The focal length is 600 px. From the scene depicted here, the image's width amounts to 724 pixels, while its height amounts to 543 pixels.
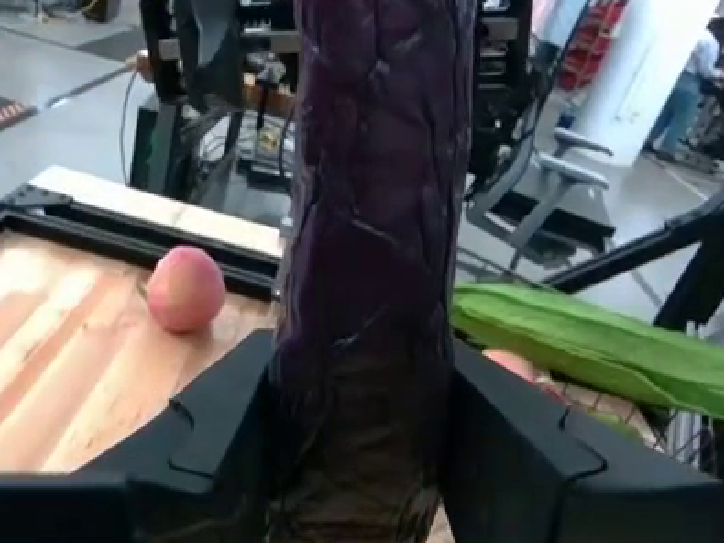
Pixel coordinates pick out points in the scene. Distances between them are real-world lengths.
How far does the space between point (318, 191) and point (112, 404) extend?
442mm

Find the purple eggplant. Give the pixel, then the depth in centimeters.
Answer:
(369, 235), 8.1 centimeters

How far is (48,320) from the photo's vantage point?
0.518 meters

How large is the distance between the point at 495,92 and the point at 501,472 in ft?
0.842

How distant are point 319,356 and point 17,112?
365.1 centimetres

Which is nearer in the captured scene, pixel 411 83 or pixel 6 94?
pixel 411 83

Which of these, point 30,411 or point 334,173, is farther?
point 30,411

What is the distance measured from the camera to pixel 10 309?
51.4 cm

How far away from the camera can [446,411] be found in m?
0.088

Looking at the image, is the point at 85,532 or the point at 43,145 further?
the point at 43,145

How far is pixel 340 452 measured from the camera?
0.288ft

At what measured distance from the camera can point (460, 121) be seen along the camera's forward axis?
0.268 feet

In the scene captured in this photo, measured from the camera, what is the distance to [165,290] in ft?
1.762

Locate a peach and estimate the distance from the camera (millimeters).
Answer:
(187, 288), 540 millimeters

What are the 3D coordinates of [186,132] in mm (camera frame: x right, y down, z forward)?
(-581, -455, 1895)

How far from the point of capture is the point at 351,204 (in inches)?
3.15

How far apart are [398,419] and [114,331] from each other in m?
0.506

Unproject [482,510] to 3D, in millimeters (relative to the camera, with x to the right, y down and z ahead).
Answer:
(15, 31, 79)

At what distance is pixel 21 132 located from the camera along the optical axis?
2.862m
